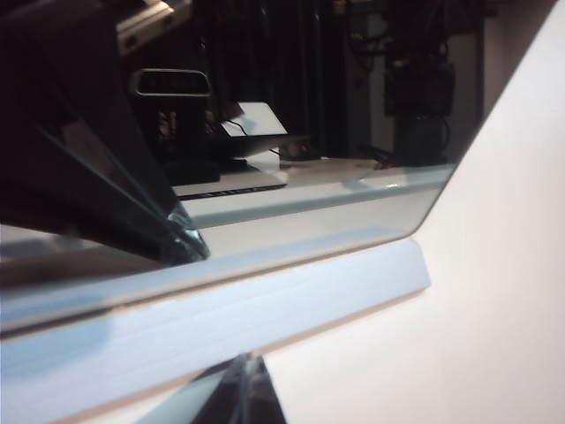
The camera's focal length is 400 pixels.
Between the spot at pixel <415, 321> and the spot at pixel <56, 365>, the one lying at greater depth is the spot at pixel <415, 321>.
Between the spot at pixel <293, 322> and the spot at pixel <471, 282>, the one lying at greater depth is the spot at pixel <471, 282>.
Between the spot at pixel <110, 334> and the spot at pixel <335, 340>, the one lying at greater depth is the spot at pixel <335, 340>.
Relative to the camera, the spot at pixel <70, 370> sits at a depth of 10.4 cm.
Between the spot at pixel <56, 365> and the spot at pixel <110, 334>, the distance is 1.4 cm.
